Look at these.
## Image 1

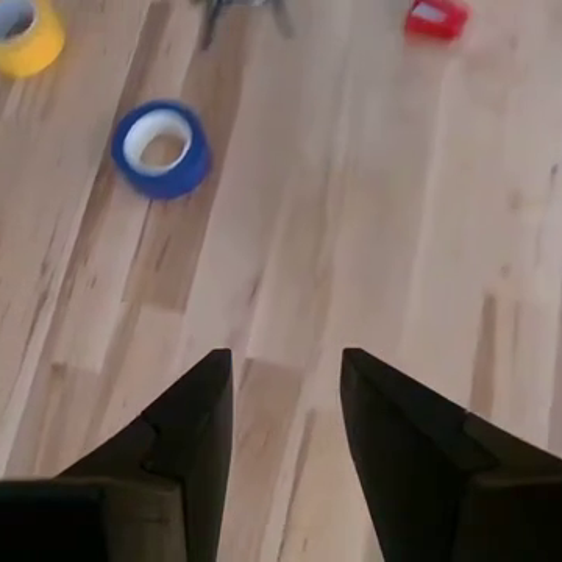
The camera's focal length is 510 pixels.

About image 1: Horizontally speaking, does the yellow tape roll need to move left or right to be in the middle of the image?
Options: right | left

right

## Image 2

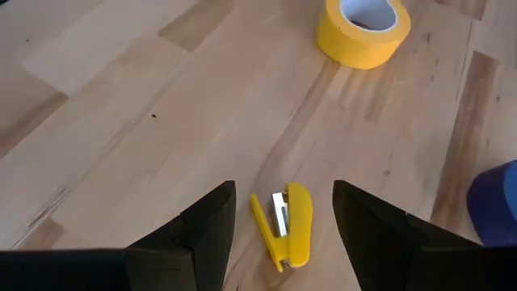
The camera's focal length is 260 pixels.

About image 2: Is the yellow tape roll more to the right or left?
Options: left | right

right

